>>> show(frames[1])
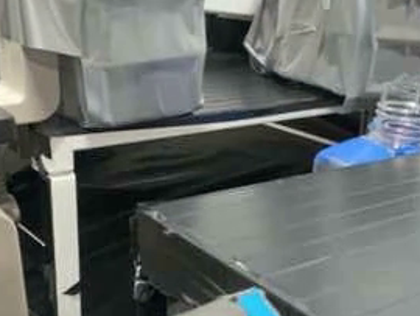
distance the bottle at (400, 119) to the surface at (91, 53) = 177 mm.
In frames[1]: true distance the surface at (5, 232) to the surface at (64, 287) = 62 mm.
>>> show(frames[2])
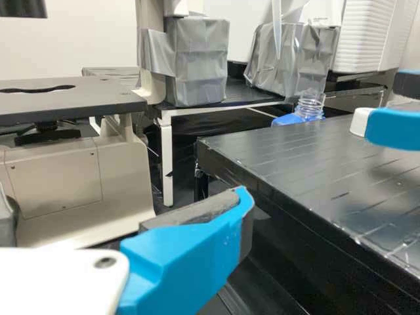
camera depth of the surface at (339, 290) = 169 mm.
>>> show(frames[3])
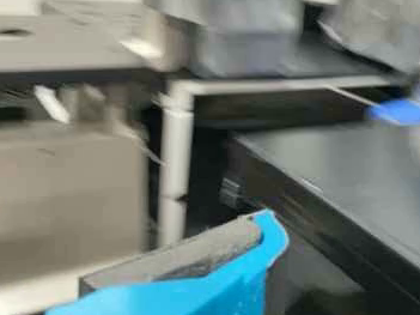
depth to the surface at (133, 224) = 395 mm.
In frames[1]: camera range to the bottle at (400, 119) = 396 mm.
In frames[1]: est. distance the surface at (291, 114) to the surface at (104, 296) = 192 mm.
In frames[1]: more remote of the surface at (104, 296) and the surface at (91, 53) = The surface at (104, 296).
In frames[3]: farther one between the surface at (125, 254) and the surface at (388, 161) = The surface at (125, 254).
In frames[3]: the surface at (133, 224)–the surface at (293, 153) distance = 168 mm.
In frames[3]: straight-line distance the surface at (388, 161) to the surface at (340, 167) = 31 mm.
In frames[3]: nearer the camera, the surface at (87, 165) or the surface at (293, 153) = The surface at (293, 153).
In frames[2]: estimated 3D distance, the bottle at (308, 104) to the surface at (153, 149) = 238 mm.
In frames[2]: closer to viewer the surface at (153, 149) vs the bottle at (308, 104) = The bottle at (308, 104).
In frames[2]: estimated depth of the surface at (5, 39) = 761 mm.
